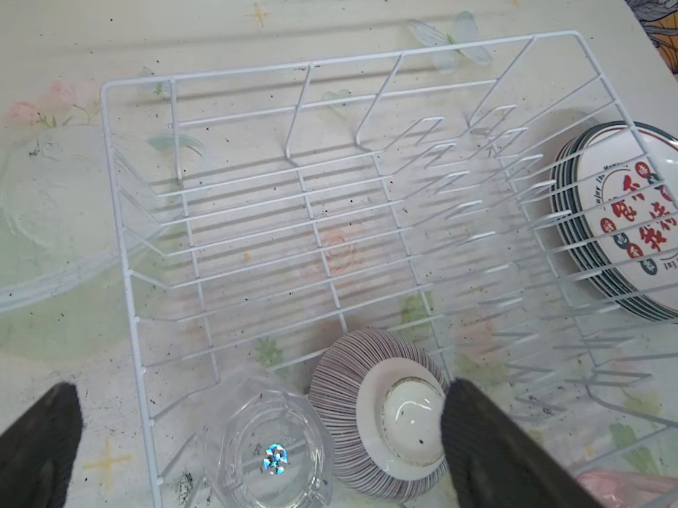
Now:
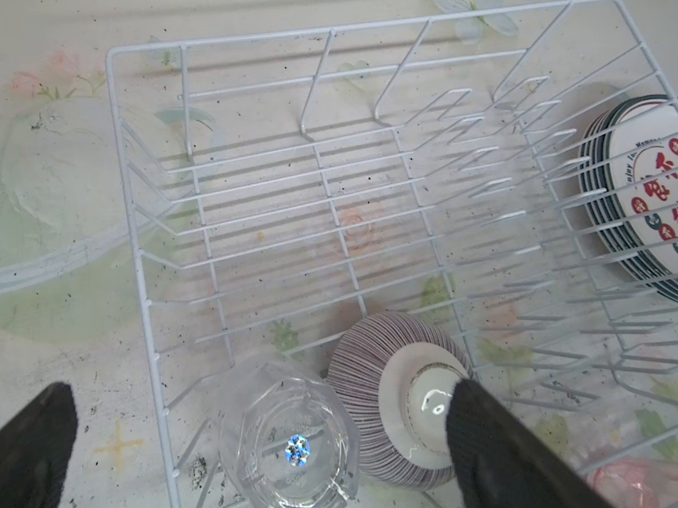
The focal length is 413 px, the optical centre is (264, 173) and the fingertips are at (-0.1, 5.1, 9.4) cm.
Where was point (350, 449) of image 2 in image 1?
[327, 459]
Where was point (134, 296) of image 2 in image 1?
[124, 314]
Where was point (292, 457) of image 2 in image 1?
[271, 466]
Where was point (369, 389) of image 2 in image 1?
[347, 403]
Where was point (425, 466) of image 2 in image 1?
[401, 478]
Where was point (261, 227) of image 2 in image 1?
[247, 248]
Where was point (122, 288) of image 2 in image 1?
[113, 308]
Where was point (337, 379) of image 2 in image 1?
[318, 394]
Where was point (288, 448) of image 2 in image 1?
[266, 457]
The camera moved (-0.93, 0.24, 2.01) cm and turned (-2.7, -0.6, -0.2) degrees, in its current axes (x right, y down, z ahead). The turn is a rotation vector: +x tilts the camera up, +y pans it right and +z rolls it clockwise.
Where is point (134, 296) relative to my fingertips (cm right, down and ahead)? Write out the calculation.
In image 1: (124, 314)
Lens distortion: small
Without the rotation = (124, 314) rotated by (2.7, 0.6, 0.2) degrees = (130, 292)
Shift in x = 130 - 134 = -4 px, too small to triangulate
Depth ≈ 32.6 cm
Right of the camera ≈ -10.3 cm
Down from the camera ≈ 9.1 cm
Offset = (right, down, depth) - fingertips = (-10.3, 9.1, 32.6) - (-0.1, 5.1, 9.4) = (-10.2, 4.0, 23.2) cm
Is that point where the fingertips would close? no
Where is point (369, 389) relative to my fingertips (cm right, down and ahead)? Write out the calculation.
In image 1: (347, 403)
Lens distortion: small
Without the rotation = (347, 403) rotated by (2.7, 0.6, 0.2) degrees = (349, 379)
Shift in x = 349 - 369 = -20 px
Pixels from centre = 349 - 264 = 85 px
Depth = (focal length · move right - pixels from centre · move ahead) / shift = (413 · (-0.93) - 85 · 2.01) / (-20) = (-384.09 - 170.85) / (-20) = -554.94 / (-20) = 27.7 cm
Right of the camera ≈ 7.1 cm
Down from the camera ≈ 13.6 cm
Offset = (right, down, depth) - fingertips = (7.1, 13.6, 27.7) - (-0.1, 5.1, 9.4) = (7.2, 8.5, 18.3) cm
Is that point where the fingertips would close? no
